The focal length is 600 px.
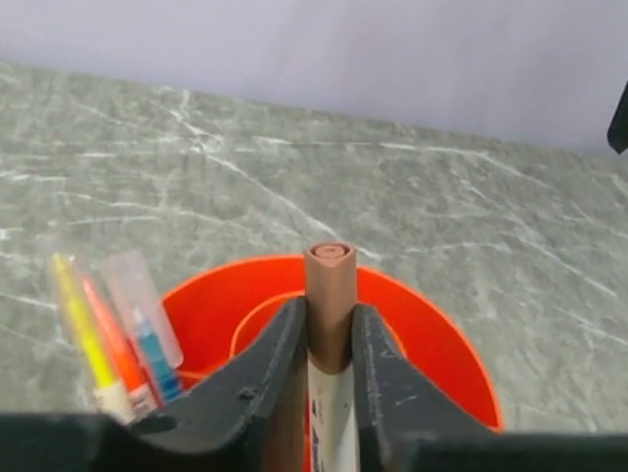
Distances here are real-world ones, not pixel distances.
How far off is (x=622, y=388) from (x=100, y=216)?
35.9 centimetres

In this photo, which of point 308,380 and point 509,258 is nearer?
point 308,380

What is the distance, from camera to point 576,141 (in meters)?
0.592

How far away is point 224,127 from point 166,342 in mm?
323

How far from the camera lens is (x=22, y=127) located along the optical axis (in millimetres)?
470

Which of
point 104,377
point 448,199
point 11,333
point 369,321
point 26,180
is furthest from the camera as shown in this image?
point 448,199

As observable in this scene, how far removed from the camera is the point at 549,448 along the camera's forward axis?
3.2 cm

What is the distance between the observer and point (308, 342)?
0.464ft

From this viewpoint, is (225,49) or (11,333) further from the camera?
(225,49)

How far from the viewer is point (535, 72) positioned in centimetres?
54.5

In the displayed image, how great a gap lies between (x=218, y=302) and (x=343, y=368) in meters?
0.141

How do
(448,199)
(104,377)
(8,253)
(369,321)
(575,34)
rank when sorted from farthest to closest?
(575,34), (448,199), (8,253), (104,377), (369,321)

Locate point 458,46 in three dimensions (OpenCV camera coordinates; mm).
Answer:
(130, -170, 532)

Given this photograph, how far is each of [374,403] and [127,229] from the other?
0.349 metres

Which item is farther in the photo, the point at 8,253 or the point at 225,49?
the point at 225,49

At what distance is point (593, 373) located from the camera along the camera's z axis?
371mm

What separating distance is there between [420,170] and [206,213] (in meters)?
0.187

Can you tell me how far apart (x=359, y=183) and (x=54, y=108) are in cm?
25.1

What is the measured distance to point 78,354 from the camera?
33.3 cm

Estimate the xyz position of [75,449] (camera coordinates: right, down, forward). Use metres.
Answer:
(-0.014, 0.012, 0.035)

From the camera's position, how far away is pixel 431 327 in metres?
0.266

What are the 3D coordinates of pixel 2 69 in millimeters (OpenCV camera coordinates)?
(-262, -140, 524)

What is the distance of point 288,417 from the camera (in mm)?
99
